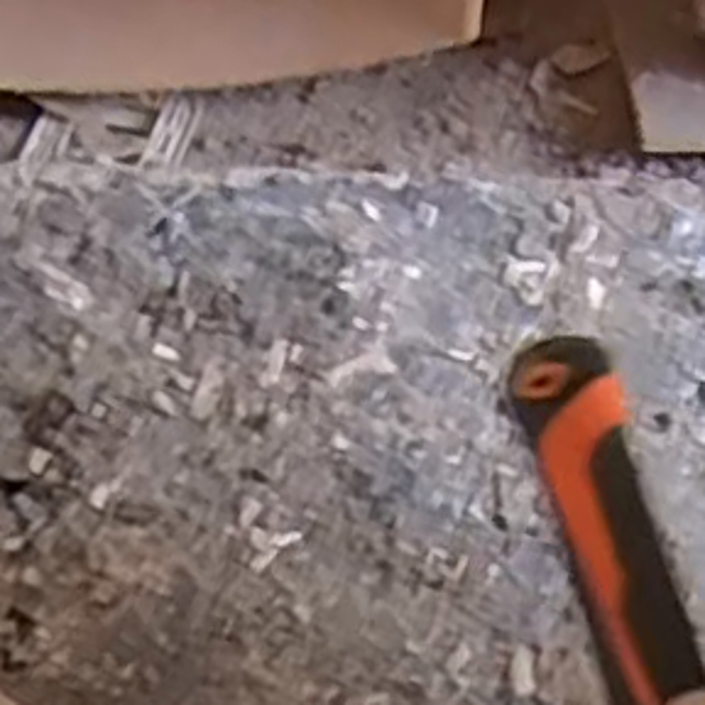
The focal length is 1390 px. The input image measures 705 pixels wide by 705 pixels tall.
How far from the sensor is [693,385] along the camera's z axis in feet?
1.933

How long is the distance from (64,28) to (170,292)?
240mm

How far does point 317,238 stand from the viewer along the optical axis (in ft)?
2.087

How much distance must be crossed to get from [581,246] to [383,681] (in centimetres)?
20.8

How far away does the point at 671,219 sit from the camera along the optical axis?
623 millimetres

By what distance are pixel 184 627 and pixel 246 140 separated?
308 millimetres

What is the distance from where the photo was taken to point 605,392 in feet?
1.447

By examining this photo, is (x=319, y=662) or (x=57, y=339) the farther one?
(x=57, y=339)

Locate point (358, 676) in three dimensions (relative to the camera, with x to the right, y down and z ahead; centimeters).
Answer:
(0.4, 12.0, 54.5)

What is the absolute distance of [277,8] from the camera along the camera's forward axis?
0.779m

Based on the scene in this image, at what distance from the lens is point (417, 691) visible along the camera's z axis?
21.30 inches

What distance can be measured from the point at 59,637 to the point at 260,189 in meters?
0.212

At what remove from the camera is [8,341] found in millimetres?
628

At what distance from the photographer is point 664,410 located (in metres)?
0.586

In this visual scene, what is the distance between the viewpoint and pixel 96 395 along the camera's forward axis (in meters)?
0.612

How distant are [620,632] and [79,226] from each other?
13.22 inches

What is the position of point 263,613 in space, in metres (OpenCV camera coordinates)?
(-0.033, 0.098, 0.560)

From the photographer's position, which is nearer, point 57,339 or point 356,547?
point 356,547

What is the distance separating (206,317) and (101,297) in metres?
0.048

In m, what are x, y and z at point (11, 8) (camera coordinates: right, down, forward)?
(-0.195, -0.197, 0.807)
